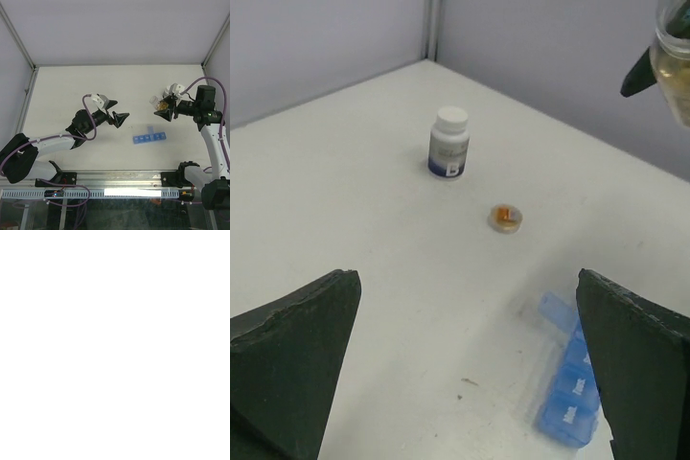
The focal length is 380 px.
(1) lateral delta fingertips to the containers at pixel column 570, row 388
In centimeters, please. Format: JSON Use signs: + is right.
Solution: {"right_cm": 8.7}
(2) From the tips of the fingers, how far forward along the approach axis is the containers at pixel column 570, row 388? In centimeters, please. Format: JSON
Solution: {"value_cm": 1.9}
